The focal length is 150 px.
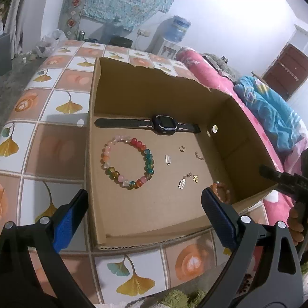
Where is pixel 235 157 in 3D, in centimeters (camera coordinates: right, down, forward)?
(17.9, 0.7, 28.4)

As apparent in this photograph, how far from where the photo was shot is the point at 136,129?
26.4 cm

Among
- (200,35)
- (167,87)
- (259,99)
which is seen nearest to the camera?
(167,87)

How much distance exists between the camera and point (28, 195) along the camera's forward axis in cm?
13.1

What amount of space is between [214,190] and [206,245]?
10.9 cm

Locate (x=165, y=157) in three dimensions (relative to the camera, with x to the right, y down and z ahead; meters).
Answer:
(0.021, 0.006, 0.257)

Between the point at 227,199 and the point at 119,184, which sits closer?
the point at 119,184

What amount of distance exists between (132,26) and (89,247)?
2.163 m

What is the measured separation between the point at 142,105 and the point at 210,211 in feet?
0.725

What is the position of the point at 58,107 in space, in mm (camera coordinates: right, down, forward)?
(-179, -87, 220)

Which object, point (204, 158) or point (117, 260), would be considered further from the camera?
point (204, 158)

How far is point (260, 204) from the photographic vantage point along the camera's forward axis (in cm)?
28.3

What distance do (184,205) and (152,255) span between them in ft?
0.314

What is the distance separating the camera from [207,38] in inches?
59.79

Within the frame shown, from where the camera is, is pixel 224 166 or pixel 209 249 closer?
pixel 209 249

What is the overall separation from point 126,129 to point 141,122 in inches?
1.34

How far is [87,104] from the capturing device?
0.253 m

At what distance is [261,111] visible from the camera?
575mm

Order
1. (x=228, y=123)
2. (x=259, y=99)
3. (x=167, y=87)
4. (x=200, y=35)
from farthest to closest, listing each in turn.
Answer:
(x=200, y=35)
(x=259, y=99)
(x=228, y=123)
(x=167, y=87)

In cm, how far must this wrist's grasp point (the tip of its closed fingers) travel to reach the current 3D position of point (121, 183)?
8.1

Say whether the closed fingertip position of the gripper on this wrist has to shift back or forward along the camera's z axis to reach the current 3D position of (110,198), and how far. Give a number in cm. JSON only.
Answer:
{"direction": "forward", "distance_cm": 5.3}

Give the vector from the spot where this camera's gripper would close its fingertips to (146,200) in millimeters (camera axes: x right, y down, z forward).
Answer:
(-4, 36, 72)

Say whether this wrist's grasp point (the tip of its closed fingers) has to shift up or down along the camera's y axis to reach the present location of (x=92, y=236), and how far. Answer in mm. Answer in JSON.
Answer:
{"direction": "down", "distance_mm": 72}

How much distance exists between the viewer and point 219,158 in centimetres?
31.7

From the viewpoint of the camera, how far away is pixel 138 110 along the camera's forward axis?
0.267 m

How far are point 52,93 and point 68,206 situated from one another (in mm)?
268

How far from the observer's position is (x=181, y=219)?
20.8 cm
